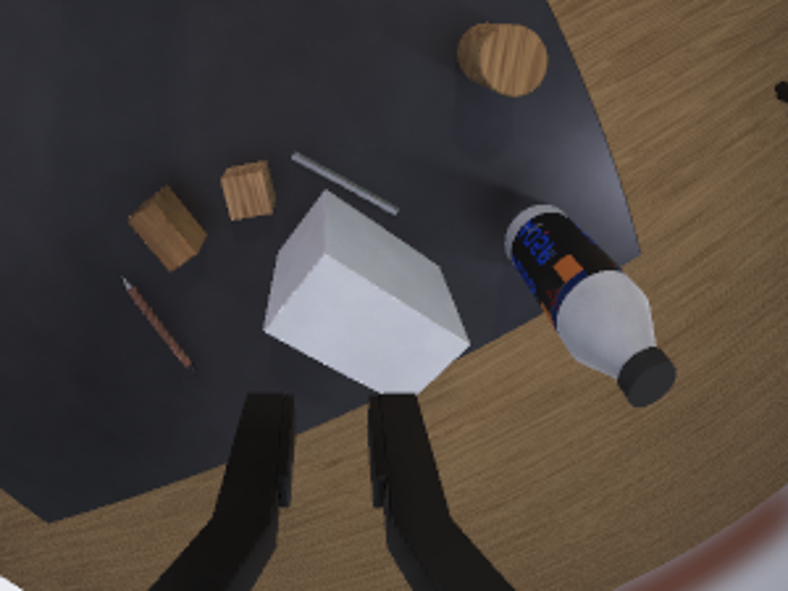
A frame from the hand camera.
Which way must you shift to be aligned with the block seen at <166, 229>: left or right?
left
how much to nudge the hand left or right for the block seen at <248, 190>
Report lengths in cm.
left 5
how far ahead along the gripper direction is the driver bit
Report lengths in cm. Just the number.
24
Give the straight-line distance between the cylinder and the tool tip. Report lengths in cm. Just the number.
22
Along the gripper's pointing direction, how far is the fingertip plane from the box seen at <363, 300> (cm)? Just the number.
15
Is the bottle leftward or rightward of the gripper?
right
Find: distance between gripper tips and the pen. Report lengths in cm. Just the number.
32
